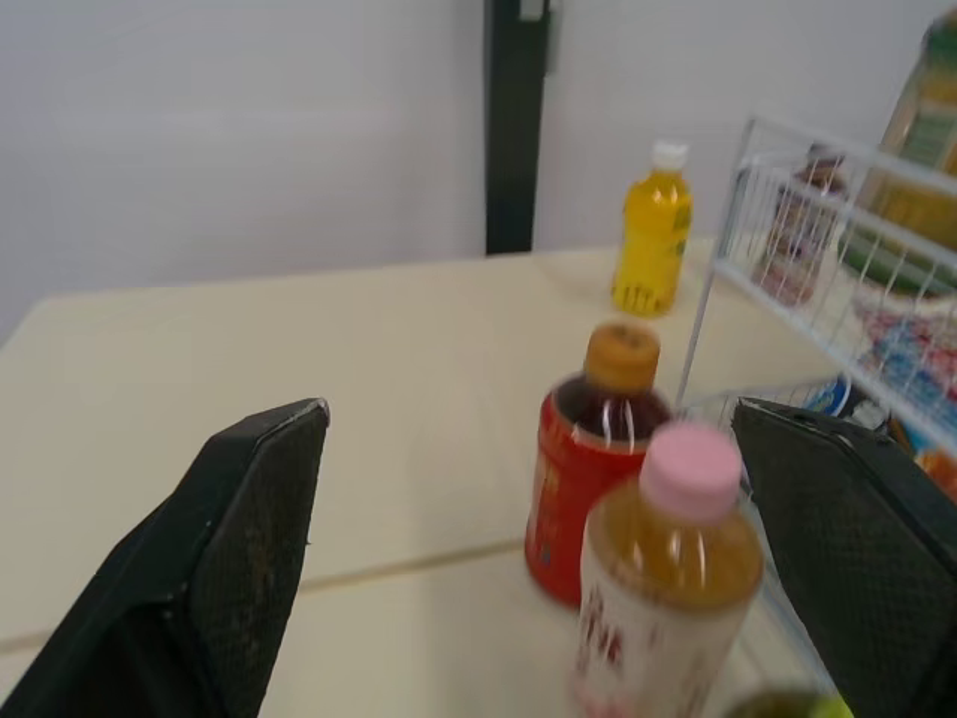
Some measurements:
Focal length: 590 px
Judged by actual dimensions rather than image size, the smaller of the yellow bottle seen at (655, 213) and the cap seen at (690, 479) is the cap.
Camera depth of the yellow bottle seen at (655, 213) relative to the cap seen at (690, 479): farther.
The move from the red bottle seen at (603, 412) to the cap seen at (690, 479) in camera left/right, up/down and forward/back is 1.2 cm to the right, 1.4 cm down and 7.2 cm back.
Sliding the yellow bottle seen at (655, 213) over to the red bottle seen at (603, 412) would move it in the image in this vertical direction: down.
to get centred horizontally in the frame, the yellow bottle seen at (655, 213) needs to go left.
